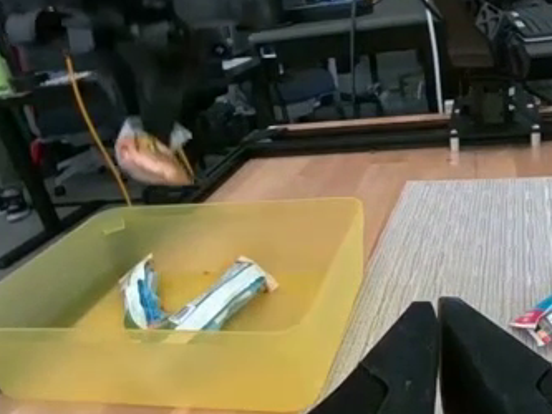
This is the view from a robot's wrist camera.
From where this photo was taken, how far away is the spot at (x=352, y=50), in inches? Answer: 39.8
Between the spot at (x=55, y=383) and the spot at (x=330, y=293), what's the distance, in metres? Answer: 0.191
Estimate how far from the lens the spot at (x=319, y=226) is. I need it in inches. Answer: 18.1
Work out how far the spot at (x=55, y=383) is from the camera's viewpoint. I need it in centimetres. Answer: 37.7
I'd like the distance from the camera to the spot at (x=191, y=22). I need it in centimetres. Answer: 36.2
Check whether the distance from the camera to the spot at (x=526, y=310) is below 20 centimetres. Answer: no
